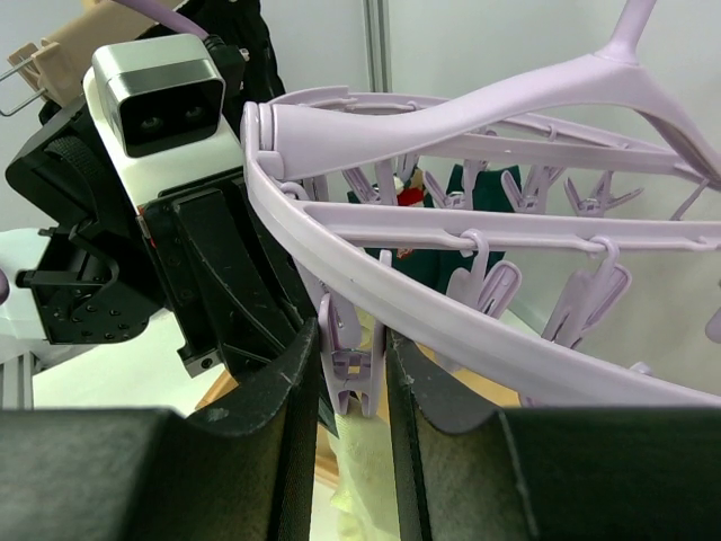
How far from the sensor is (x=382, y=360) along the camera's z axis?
5.75 inches

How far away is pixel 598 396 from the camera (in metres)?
0.097

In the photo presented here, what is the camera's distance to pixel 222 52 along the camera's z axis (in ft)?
0.589

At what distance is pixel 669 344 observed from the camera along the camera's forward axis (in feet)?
1.701

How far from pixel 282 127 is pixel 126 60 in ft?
0.195

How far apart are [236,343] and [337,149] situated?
10.4 cm

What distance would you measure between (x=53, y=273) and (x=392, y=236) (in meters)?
0.233

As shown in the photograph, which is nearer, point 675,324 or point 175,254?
point 175,254

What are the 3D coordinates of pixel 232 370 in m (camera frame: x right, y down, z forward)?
(-0.064, 0.050, 0.224)

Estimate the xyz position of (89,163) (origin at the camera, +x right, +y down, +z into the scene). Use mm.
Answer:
(-143, -57, 232)

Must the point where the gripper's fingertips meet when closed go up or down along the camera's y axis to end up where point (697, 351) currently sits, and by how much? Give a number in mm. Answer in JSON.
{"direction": "down", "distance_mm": 69}

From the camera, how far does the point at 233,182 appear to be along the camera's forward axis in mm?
194

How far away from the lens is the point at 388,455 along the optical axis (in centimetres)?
17.9

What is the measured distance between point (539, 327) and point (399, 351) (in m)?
0.641

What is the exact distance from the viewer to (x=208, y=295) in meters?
0.202

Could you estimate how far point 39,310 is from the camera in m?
0.273

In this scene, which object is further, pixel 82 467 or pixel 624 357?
pixel 624 357

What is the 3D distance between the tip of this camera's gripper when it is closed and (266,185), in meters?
0.059

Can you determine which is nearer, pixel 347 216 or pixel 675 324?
pixel 347 216

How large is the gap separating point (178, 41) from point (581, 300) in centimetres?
19.5

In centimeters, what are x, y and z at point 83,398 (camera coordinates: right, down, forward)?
(-41.9, 19.3, 66.6)

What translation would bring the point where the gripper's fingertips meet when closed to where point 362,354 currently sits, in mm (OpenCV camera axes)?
(3, 7, 1)

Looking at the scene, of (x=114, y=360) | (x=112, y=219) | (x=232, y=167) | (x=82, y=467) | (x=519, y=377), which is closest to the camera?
(x=82, y=467)

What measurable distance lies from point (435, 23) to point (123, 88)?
0.604 m

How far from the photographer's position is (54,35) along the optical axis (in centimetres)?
29.2

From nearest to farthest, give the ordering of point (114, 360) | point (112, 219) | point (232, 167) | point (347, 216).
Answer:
1. point (347, 216)
2. point (232, 167)
3. point (112, 219)
4. point (114, 360)

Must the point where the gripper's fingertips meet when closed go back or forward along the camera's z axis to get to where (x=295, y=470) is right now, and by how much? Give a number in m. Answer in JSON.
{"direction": "back", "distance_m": 0.068}
